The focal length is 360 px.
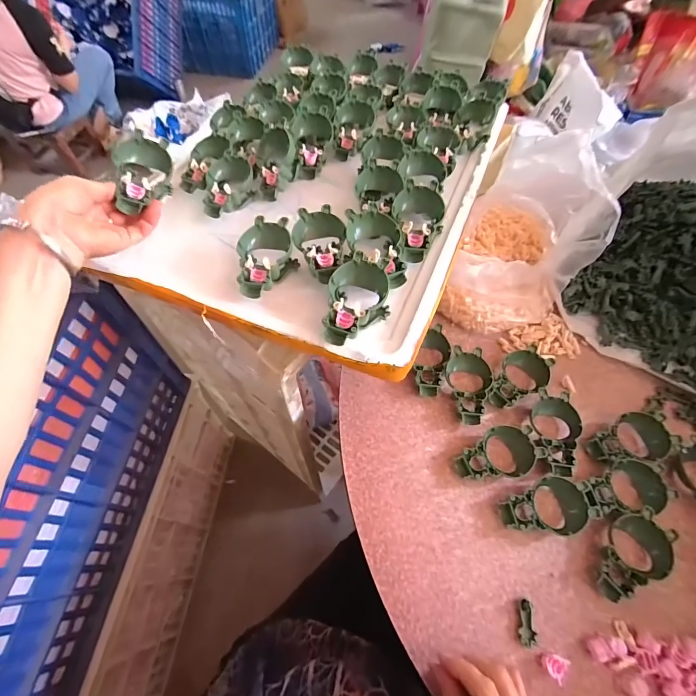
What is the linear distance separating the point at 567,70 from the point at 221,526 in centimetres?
258.8

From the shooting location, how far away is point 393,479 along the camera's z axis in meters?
0.426

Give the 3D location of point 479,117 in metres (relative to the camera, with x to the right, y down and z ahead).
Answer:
(0.199, -0.349, 0.546)

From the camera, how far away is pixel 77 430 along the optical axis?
50.8cm

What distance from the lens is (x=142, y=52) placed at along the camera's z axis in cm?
204.8

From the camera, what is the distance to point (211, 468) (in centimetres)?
106.9

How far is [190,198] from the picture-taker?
494 mm

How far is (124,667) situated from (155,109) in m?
2.517

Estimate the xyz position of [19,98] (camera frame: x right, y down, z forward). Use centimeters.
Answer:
(-141.5, -107.5, 155.1)

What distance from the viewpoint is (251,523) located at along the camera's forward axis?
110.2 centimetres

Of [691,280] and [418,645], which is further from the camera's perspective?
[691,280]

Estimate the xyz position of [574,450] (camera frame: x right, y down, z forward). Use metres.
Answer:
(0.281, 0.127, 0.446)

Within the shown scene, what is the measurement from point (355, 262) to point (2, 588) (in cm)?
54.7

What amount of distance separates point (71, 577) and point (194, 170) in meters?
0.616

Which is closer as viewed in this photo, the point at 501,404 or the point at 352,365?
the point at 352,365

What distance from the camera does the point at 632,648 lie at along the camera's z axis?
354 mm

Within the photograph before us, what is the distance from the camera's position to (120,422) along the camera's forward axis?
60.6 centimetres

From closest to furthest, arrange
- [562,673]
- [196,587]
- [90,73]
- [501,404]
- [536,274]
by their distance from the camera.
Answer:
[562,673] → [501,404] → [536,274] → [196,587] → [90,73]

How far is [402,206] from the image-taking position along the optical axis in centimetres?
43.5

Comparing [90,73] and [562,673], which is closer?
[562,673]

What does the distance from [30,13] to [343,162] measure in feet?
5.885

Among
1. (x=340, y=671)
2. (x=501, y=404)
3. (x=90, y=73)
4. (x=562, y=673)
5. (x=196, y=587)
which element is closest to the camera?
(x=562, y=673)

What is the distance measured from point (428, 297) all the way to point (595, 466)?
0.308m
